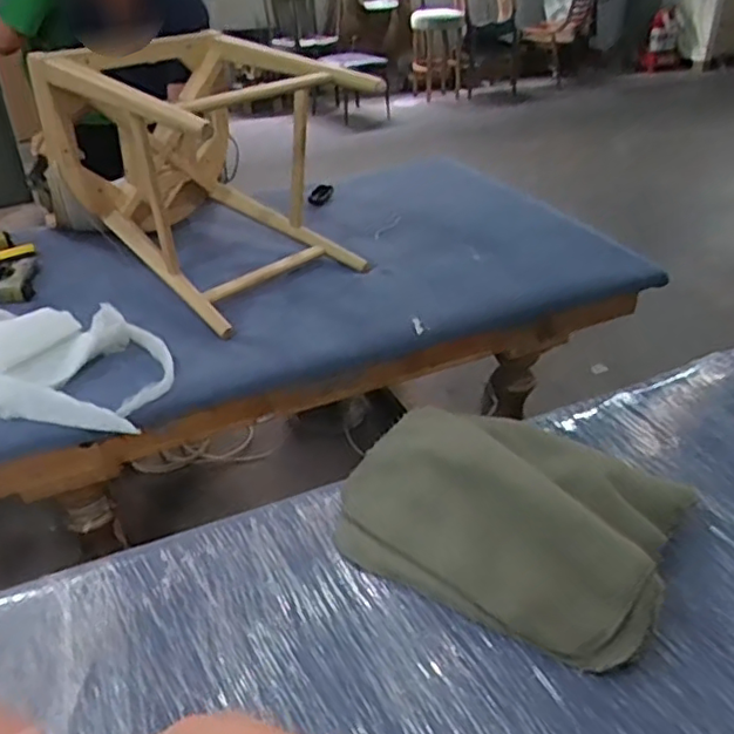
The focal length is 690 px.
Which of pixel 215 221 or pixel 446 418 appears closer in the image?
pixel 446 418

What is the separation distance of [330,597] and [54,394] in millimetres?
587

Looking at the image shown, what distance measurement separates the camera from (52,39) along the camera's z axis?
207.7 centimetres

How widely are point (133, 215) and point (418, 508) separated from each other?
103.8 cm

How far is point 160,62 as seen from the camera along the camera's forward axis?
5.691 ft

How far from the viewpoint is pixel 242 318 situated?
1.446 meters

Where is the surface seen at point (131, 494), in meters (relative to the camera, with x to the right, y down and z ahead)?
(-0.722, 0.391, 2.132)

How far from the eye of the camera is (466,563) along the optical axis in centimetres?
102.9

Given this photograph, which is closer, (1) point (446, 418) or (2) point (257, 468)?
(1) point (446, 418)

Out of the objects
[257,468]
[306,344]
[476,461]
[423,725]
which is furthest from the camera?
[257,468]

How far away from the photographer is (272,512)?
116.6 centimetres

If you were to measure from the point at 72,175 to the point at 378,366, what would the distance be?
0.838 meters

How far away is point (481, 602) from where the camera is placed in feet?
3.274

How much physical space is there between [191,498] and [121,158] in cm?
100.1

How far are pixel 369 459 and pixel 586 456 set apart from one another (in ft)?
1.202

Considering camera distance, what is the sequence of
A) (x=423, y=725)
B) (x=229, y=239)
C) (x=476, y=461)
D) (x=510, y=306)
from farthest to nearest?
(x=229, y=239)
(x=510, y=306)
(x=476, y=461)
(x=423, y=725)

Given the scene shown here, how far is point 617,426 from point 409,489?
0.480 meters

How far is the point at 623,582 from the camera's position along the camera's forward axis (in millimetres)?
990

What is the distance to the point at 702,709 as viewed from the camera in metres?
0.870

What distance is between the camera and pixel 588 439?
1.324 m

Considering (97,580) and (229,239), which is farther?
(229,239)

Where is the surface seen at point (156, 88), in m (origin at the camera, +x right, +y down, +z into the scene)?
(-0.531, -0.703, 1.751)

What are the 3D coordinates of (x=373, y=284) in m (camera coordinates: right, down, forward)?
(0.015, -0.187, 1.567)
